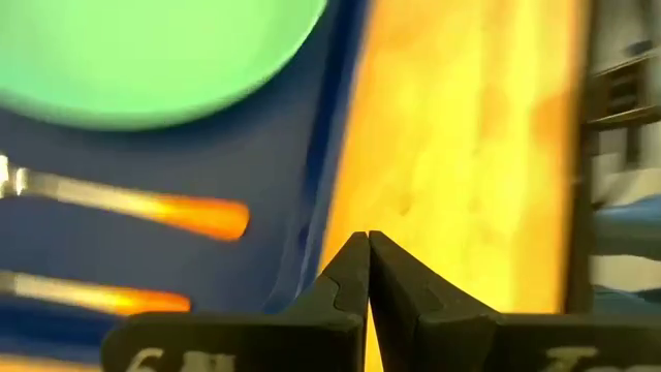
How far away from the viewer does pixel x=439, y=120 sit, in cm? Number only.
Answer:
25.3
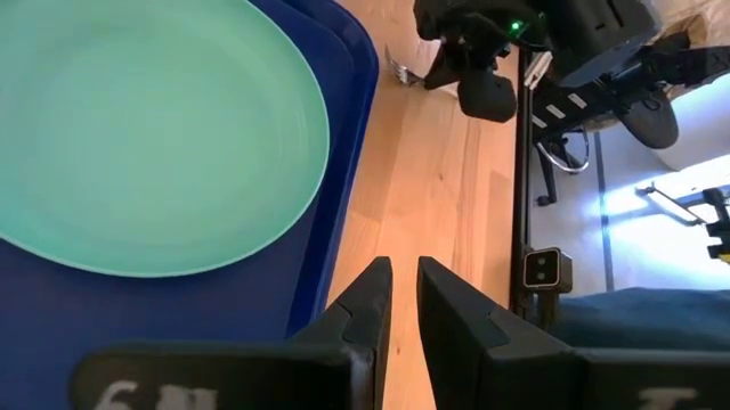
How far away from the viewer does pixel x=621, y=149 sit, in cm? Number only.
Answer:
262.5
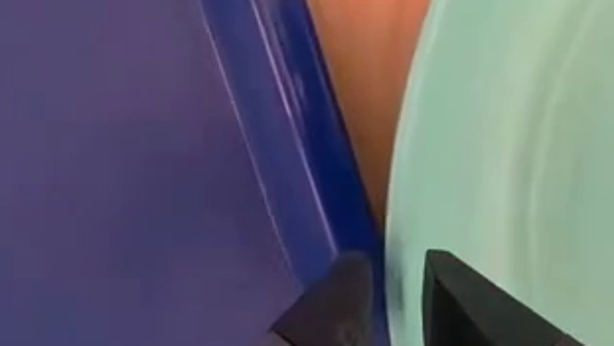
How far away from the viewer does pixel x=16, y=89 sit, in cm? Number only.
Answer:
14.4
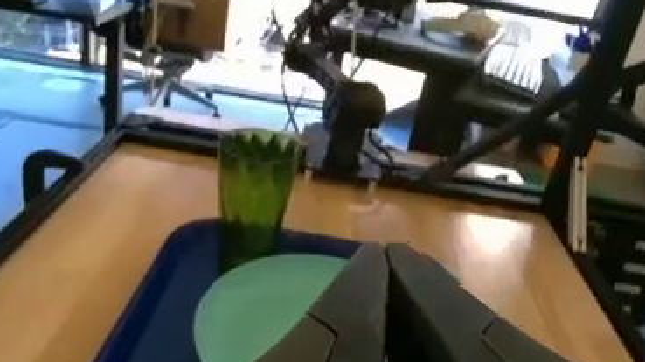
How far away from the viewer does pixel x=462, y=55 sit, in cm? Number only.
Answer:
131.1
